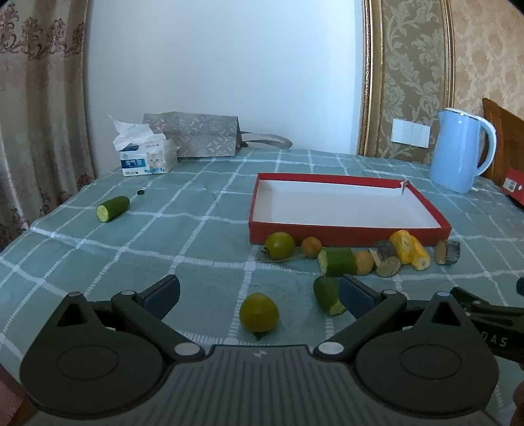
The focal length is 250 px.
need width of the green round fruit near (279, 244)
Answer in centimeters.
approx. 3.5 cm
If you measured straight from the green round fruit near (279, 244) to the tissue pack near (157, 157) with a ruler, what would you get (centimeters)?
approx. 41.8 cm
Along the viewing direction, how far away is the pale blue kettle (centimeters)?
approx. 51.8 cm
